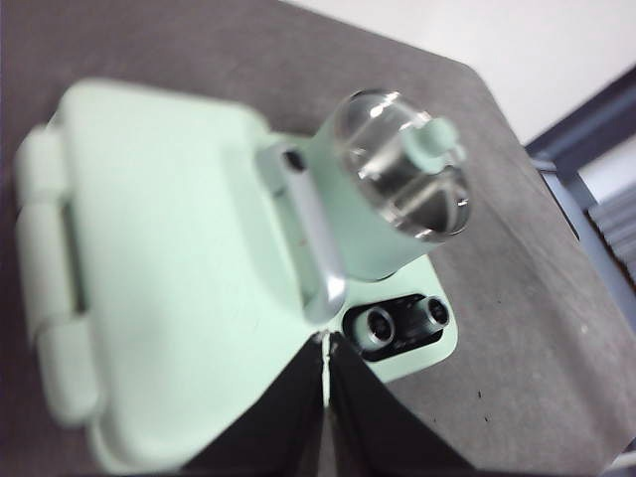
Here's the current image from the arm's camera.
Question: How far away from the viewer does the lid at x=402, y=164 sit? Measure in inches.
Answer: roughly 15.1 in

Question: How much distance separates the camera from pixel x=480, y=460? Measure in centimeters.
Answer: roughly 47.9 cm

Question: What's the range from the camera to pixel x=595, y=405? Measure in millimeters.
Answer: roughly 652 mm

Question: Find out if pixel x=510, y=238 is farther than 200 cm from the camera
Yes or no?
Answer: no

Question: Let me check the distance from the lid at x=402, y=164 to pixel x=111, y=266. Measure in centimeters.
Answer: roughly 23.8 cm

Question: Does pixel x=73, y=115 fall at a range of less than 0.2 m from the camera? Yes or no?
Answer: no

